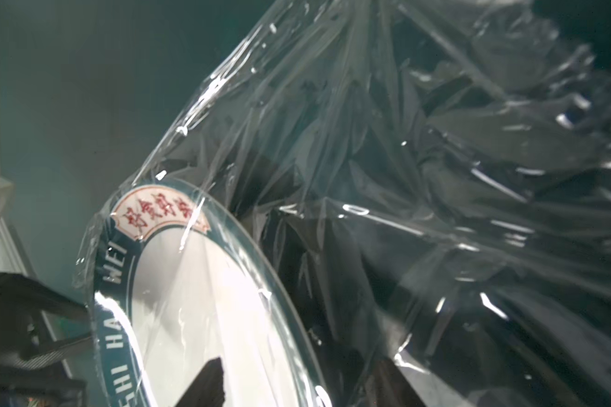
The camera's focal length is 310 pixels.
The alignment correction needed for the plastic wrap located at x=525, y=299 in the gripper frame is 5.9cm to the right and 3.0cm up.
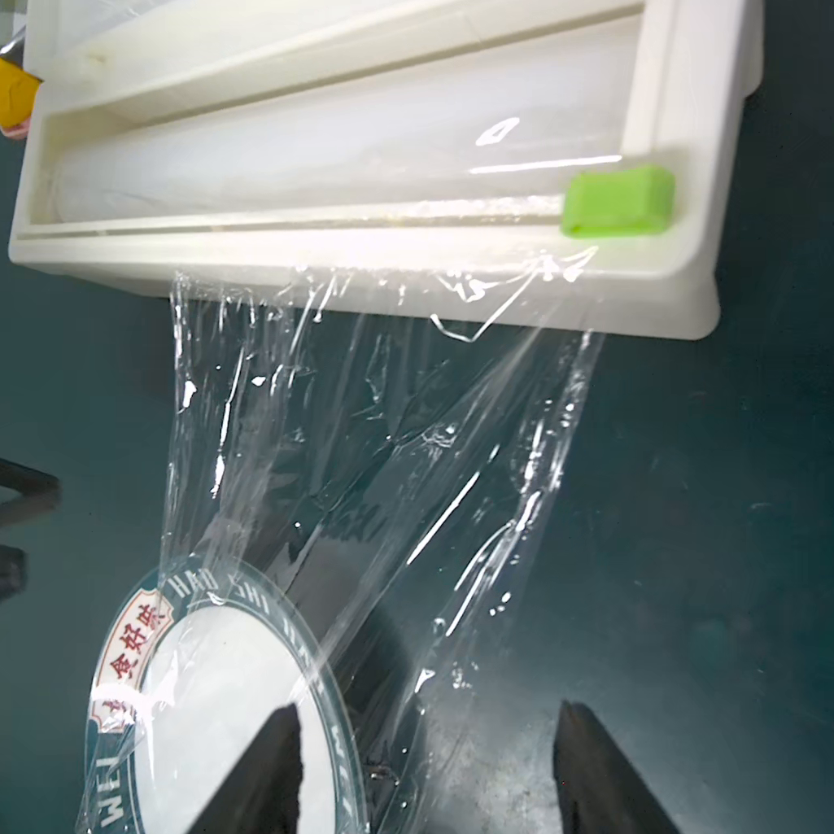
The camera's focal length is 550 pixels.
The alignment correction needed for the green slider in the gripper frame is 3.9cm to the right and 7.8cm up.
